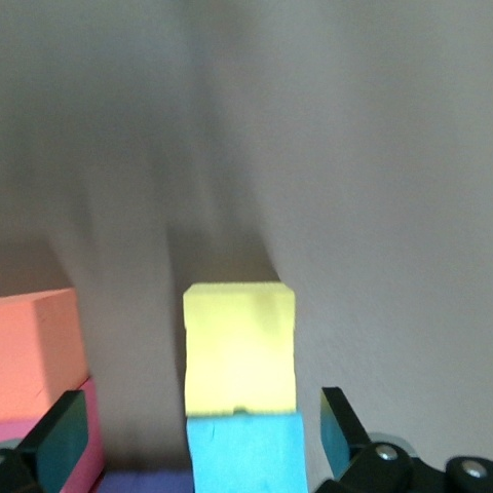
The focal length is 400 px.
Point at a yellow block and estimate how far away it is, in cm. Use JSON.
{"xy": [240, 324], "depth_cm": 20.5}
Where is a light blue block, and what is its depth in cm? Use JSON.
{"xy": [242, 452], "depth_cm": 20.0}
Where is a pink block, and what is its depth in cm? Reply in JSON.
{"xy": [87, 471], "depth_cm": 23.9}
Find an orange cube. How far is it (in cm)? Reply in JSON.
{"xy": [5, 354], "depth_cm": 20.3}
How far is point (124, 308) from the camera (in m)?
0.261
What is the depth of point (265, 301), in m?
0.204
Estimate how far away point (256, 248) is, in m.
0.258
